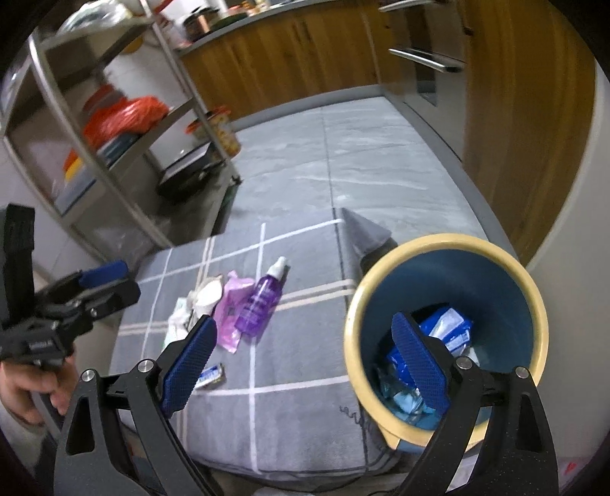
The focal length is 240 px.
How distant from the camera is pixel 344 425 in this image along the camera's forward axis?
0.663ft

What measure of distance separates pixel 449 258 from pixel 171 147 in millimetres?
1280

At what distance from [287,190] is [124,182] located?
0.698m

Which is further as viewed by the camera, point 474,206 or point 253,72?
point 253,72

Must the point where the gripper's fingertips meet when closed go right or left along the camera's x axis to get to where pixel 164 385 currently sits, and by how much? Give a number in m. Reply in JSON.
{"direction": "left", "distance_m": 0.050}

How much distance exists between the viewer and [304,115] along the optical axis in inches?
53.59

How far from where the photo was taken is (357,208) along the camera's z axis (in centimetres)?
71.8

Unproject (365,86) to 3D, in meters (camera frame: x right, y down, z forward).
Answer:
(0.391, -1.101, 1.244)

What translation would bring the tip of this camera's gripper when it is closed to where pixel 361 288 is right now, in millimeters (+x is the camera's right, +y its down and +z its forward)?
(63, 6, 135)

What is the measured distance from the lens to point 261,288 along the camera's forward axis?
1.041 ft

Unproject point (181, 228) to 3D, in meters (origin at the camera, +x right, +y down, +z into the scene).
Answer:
(-0.445, -0.081, 0.748)

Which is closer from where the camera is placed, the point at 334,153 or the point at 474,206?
the point at 474,206

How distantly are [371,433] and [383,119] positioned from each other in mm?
1295

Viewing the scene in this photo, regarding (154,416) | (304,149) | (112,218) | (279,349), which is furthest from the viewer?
(304,149)

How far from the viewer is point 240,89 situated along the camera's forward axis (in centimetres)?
126.9

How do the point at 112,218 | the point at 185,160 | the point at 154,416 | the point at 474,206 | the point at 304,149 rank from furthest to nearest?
the point at 304,149 → the point at 185,160 → the point at 112,218 → the point at 474,206 → the point at 154,416

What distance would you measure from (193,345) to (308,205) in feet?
2.412

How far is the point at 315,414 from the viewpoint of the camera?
0.719 feet

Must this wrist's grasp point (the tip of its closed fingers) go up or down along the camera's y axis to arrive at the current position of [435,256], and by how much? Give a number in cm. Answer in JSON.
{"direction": "up", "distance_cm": 3.0}

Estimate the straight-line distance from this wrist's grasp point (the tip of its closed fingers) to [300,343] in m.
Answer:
0.171

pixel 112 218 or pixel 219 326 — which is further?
pixel 112 218

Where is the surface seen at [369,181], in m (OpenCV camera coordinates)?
(0.222, -0.247, 0.781)

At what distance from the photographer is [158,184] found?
33.65 inches

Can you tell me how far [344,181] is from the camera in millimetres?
819

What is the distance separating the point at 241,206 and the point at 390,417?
2.878 feet

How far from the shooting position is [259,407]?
239 mm

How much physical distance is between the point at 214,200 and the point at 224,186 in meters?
0.103
